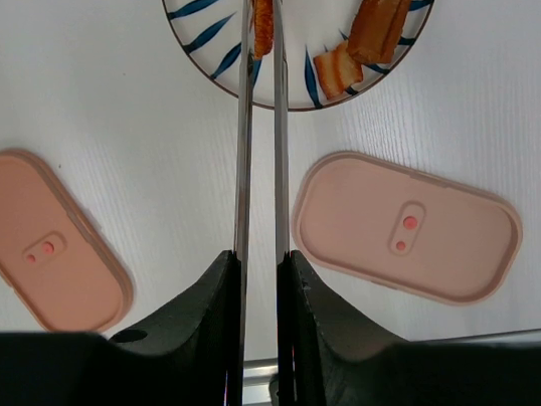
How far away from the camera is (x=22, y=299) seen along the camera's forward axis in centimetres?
36.8

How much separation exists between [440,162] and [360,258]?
10.4 centimetres

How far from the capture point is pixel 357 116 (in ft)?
1.036

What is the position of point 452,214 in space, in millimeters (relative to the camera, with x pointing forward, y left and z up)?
(325, -150, -10)

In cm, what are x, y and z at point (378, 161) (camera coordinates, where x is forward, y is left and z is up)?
(32.0, -8.8, 3.4)

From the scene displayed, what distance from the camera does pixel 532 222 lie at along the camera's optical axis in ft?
1.068

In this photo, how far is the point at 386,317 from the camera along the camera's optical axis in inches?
13.99

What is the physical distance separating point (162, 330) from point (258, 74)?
0.263m

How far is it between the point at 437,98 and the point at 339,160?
3.55 inches

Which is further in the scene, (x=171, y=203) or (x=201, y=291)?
(x=171, y=203)

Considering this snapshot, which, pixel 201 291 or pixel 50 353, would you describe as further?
pixel 201 291

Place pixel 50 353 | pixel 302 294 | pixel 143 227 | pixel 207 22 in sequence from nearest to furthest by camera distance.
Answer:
pixel 50 353
pixel 302 294
pixel 207 22
pixel 143 227

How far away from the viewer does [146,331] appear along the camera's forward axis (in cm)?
7.5

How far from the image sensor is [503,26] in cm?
29.2

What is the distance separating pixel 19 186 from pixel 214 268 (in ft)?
1.000

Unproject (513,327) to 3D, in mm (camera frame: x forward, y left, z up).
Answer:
(349, -217, -111)

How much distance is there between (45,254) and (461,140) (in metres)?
0.374

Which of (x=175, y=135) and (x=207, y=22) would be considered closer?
(x=207, y=22)

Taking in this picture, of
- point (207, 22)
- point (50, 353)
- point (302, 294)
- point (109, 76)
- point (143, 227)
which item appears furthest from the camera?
point (143, 227)

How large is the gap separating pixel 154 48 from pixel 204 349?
30.4 centimetres

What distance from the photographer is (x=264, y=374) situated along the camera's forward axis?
37.7 centimetres

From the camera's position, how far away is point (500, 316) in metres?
0.347

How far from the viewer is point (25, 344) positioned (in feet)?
0.109
